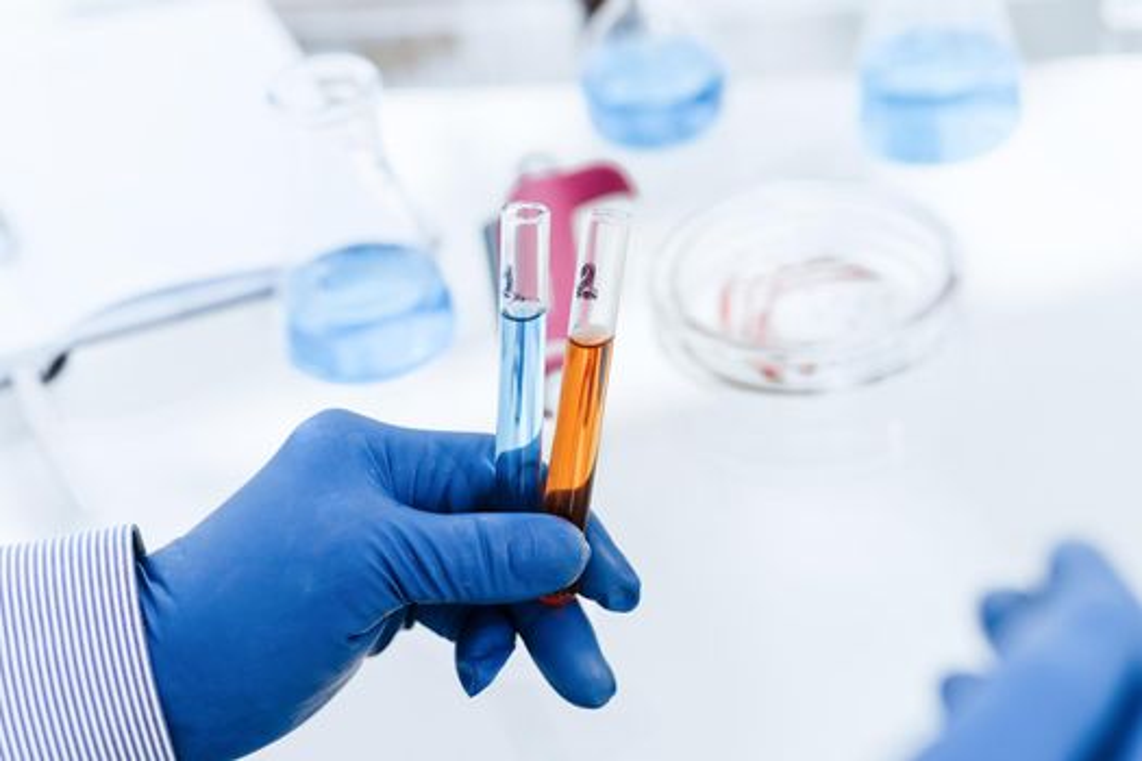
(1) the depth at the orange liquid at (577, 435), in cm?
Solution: 53.3
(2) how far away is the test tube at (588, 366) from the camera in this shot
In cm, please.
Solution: 52.3
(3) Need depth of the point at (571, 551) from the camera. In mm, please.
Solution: 545
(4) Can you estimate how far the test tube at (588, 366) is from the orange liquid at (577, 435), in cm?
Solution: 2.0
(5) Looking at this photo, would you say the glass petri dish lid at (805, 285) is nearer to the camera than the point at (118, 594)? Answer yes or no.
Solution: No
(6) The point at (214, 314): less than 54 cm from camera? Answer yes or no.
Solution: No
